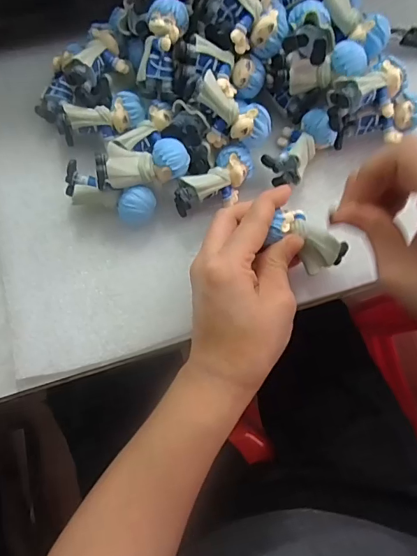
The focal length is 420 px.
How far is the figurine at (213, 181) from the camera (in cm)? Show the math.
Edges: (176, 210), (251, 159)
Actual size ≈ 6.4 cm
Apparent size = √((251 - 176)² + (210 - 159)²) = 91 px
Depth = focal length · actual size / apparent size = 420 · 6.4 / 91 = 29.5 cm
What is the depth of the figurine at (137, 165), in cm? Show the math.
Edges: (95, 167), (190, 160)
Actual size ≈ 6.3 cm
Apparent size = √((190 - 95)² + (167 - 160)²) = 95 px
Depth = focal length · actual size / apparent size = 420 · 6.3 / 95 = 27.9 cm
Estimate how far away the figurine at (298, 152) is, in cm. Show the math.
Edges: (271, 180), (330, 124)
Actual size ≈ 5.9 cm
Apparent size = √((330 - 271)² + (180 - 124)²) = 81 px
Depth = focal length · actual size / apparent size = 420 · 5.9 / 81 = 30.6 cm
